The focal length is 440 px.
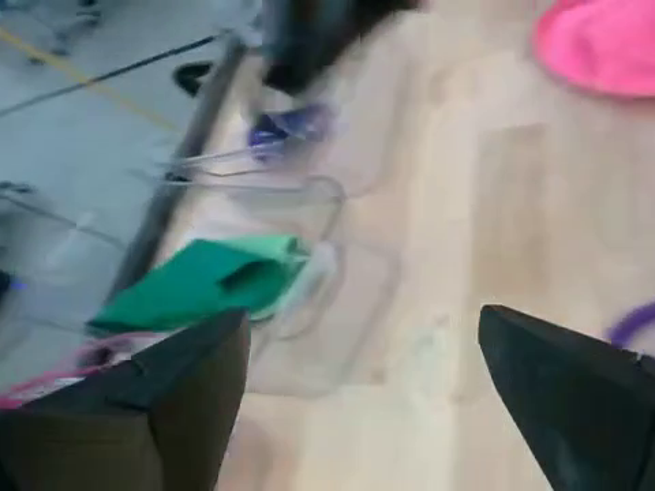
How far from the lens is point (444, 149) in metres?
0.36

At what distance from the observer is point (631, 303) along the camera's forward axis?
25.3 centimetres

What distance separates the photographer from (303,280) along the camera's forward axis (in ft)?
1.20

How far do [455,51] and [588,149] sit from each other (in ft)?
0.52

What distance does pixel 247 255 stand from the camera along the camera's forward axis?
1.260 feet

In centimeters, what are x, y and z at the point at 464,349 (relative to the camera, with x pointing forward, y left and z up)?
(28.0, -8.6, -6.6)

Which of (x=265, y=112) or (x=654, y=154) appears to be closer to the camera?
(x=654, y=154)

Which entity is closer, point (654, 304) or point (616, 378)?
point (616, 378)

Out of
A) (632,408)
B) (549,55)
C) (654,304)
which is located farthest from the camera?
(549,55)

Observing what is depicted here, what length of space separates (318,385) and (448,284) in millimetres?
117

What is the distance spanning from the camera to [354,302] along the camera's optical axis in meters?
0.34

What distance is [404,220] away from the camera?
0.35 meters

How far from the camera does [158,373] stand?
0.07 m

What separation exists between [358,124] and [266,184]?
4.22 inches

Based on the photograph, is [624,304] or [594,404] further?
[624,304]

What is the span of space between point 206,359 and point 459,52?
0.40m

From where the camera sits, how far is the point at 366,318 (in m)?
0.32

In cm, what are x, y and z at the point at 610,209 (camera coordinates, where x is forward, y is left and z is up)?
(28.1, -17.6, 2.3)

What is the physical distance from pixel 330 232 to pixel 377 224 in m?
0.04

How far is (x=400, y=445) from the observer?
270 millimetres

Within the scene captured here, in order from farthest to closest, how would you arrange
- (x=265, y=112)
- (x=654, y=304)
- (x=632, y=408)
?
(x=265, y=112) > (x=654, y=304) > (x=632, y=408)

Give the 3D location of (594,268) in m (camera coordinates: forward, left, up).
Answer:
(0.270, -0.160, -0.014)

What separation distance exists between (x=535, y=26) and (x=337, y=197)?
0.22 metres
